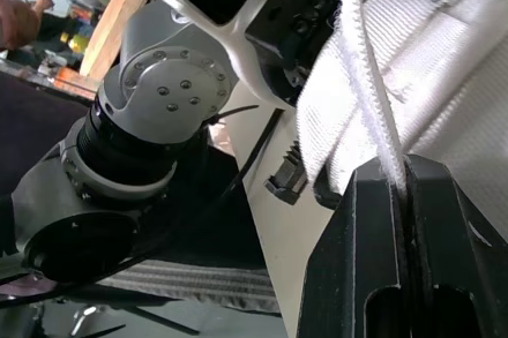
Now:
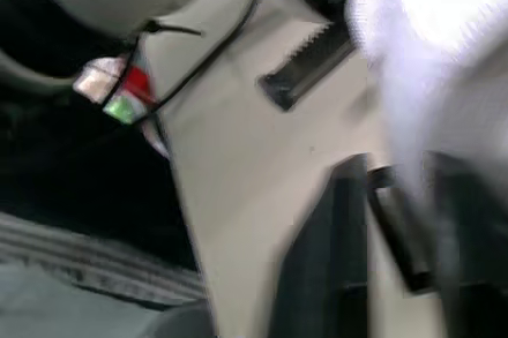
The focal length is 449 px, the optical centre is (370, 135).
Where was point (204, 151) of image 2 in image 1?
[276, 216]
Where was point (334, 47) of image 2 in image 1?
hidden
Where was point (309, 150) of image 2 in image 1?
hidden
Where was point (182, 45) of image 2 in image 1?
[251, 116]
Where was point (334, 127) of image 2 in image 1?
hidden
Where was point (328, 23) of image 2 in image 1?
hidden
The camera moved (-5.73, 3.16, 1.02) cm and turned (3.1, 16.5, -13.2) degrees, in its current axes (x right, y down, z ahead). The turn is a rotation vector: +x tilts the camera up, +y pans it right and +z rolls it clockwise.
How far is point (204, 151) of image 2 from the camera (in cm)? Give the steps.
Match in image 1: (276, 216)
Lens distortion: small
Without the rotation = (276, 216) rotated by (-3.1, -16.5, 13.2) degrees = (105, 209)
Shift in x = 105 - 204 = -99 px
Pixels from centre = 105 - 370 = -265 px
Depth = (focal length * move right - pixels from centre * move ahead) / shift = (449 * (-5.73) - (-265) * 1.02) / (-99) = (-2572.77 - (-270.3)) / (-99) = -2302.47 / (-99) = 23.3 cm
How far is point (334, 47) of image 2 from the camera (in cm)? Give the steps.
Match in image 1: hidden, so can't triangulate
Estimated depth ≈ 15.0 cm
